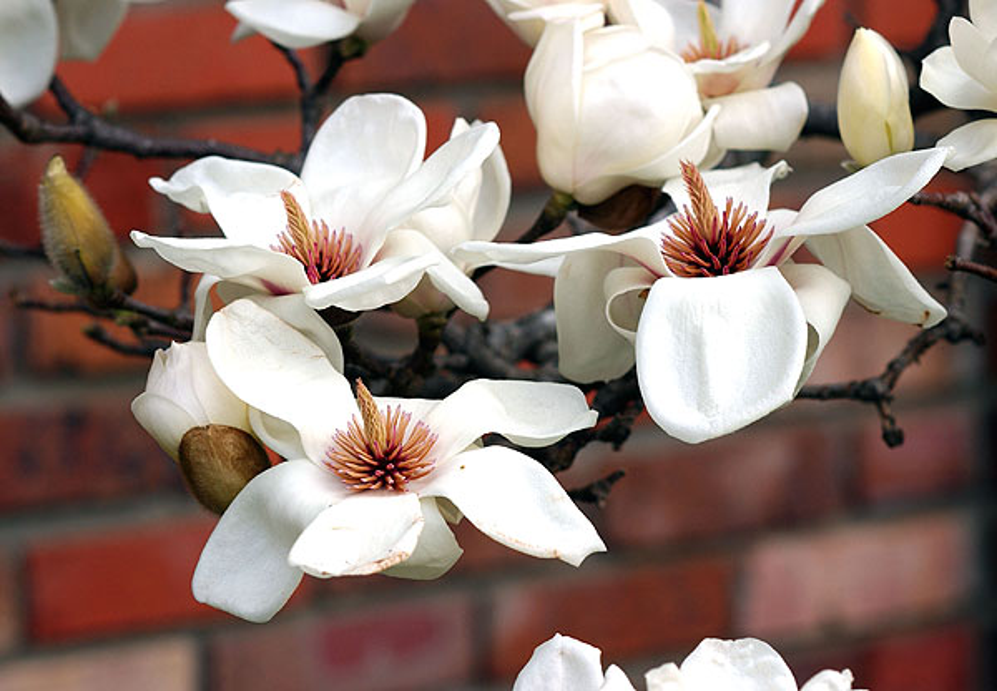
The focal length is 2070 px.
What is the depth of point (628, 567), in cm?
158.8
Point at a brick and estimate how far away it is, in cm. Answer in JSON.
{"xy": [718, 485], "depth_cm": 159.5}
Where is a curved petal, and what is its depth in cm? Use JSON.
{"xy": [515, 504], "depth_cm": 61.4}
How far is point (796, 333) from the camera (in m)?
0.603
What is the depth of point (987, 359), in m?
1.676
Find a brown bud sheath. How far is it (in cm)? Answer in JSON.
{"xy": [220, 464], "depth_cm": 65.4}
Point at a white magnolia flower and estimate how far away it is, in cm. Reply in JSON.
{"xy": [728, 289], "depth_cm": 61.9}
